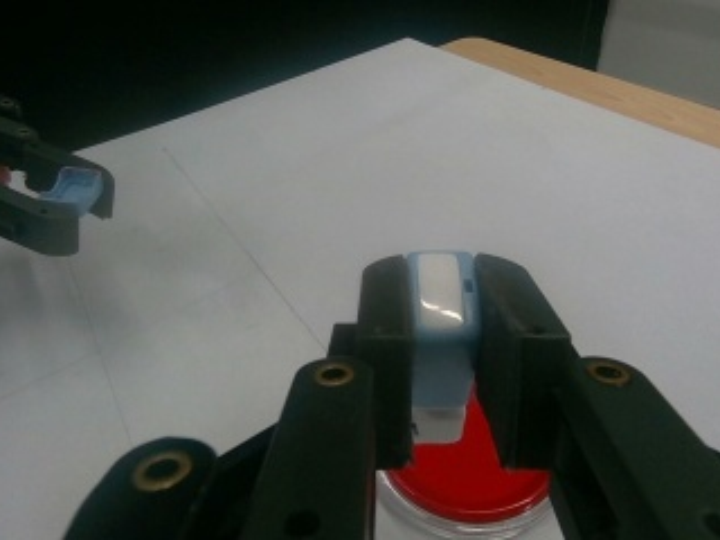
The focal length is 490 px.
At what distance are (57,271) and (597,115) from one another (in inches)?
15.56

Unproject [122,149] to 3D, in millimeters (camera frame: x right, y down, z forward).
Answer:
(-201, -103, 431)

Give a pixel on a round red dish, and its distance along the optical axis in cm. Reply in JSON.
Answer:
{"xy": [469, 473], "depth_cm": 17.2}

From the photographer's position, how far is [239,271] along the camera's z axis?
0.958ft

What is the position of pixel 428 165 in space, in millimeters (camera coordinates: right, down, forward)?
(50, -75, 348)

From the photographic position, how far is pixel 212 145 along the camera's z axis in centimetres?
41.4

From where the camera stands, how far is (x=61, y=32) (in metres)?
0.46

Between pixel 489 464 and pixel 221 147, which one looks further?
pixel 221 147

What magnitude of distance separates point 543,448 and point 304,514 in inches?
1.69

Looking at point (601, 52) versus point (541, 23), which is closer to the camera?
point (541, 23)

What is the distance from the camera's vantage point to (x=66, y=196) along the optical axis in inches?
8.42

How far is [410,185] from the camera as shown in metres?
0.33

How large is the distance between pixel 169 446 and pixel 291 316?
0.648ft

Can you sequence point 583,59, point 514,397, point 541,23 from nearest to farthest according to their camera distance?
point 514,397
point 541,23
point 583,59

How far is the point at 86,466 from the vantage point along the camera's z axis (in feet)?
0.70

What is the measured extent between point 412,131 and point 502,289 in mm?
325

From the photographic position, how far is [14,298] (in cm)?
30.1

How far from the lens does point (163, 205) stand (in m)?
0.36
